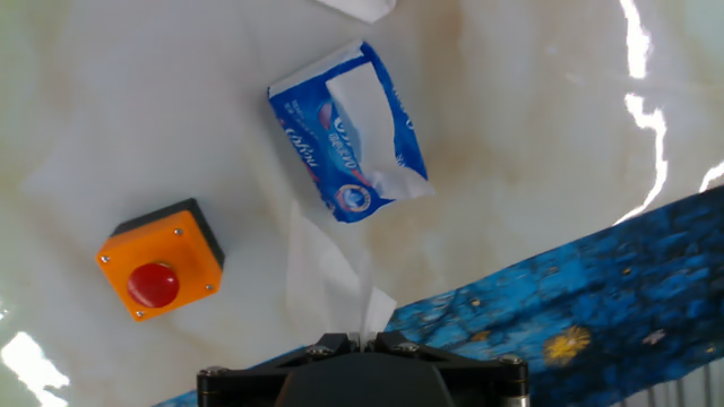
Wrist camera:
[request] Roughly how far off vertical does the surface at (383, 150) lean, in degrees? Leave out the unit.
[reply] 34
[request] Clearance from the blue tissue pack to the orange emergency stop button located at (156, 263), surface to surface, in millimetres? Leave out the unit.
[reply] 103
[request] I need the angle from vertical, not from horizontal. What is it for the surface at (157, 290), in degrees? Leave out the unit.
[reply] 76
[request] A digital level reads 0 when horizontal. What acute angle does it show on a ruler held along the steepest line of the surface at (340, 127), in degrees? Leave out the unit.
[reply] 11
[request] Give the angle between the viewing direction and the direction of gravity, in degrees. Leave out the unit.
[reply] 23
